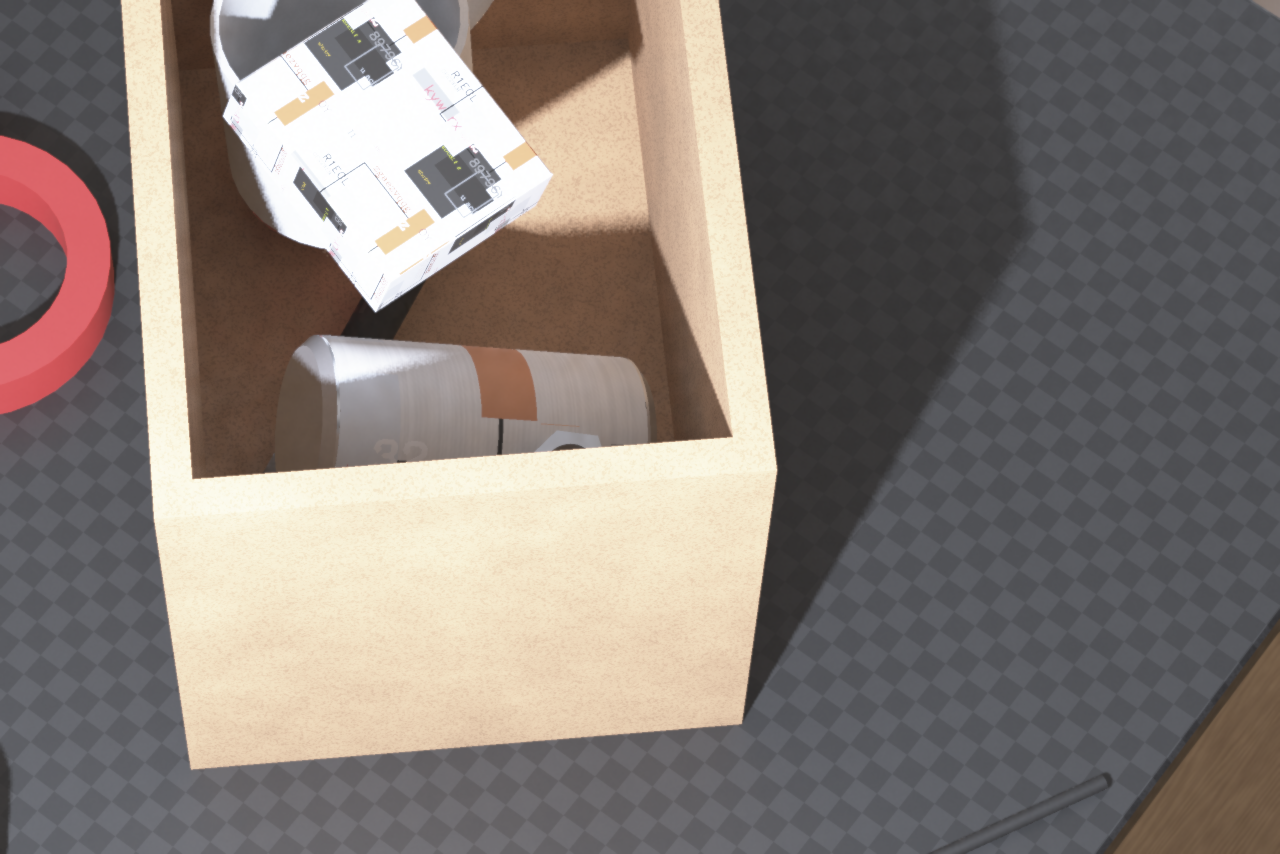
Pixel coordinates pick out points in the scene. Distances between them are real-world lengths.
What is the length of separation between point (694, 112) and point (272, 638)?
0.229 meters

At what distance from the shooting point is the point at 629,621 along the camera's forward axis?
1629 mm

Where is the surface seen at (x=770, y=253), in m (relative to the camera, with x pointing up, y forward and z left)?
(0.066, 1.810, -0.050)

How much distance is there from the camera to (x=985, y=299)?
180.4 cm

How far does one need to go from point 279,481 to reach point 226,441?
9.76 inches

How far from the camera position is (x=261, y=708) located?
65.63 inches

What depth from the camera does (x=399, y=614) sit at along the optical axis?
1.604 metres

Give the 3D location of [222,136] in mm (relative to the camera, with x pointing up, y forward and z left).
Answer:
(111, 1820, 160)

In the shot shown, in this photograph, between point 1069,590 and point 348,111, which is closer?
point 348,111

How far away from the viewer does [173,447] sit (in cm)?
152.5

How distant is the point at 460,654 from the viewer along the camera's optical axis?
164.1 cm

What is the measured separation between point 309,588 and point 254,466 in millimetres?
192

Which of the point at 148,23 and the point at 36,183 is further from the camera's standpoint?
the point at 36,183

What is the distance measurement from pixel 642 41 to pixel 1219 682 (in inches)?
12.60

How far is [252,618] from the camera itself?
1.594 metres

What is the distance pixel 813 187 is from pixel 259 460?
24.0cm

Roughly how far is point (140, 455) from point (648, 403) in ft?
0.711

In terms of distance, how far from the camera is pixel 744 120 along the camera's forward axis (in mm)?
1834

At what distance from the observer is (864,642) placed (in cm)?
174.2

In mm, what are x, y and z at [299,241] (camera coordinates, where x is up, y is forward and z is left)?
(67, 1722, 123)
